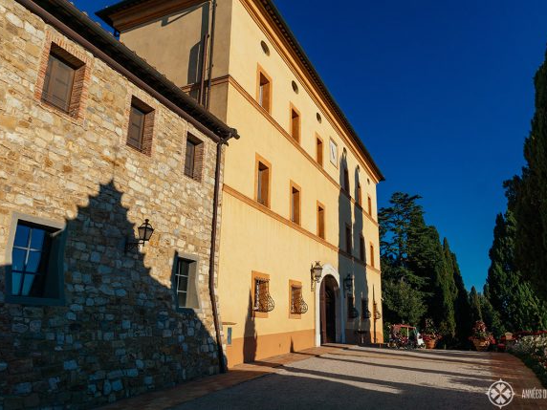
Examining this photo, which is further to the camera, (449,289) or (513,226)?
(449,289)

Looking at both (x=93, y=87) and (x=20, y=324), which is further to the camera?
(x=93, y=87)

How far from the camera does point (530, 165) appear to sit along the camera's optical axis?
12.4m

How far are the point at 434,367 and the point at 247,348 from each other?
5244 mm

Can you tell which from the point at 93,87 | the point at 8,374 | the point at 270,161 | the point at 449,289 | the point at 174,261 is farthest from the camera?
the point at 449,289

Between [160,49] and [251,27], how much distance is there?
130 inches

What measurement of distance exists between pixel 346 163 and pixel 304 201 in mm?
7229

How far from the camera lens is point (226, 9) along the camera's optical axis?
12.5m

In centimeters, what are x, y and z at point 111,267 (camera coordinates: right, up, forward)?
(-295, -113, 718)

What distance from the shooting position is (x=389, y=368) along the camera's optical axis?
10.6 metres

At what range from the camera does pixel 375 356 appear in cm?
1327

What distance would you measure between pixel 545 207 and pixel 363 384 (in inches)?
278

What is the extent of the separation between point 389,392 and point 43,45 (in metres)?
8.76

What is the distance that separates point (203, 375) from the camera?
892 cm

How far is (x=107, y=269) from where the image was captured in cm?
710

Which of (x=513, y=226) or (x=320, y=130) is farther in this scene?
(x=513, y=226)

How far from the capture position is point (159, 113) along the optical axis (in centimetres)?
897

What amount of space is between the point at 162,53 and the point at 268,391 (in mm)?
11487

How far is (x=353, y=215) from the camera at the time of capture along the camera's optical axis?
22.6m

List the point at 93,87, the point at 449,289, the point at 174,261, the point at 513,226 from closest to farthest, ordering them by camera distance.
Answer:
the point at 93,87
the point at 174,261
the point at 513,226
the point at 449,289

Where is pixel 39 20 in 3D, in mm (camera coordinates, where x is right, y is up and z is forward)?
(-3873, 3059, 6544)

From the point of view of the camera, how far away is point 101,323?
675cm

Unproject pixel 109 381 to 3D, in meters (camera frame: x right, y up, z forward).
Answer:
(-2.76, -2.98, 6.64)
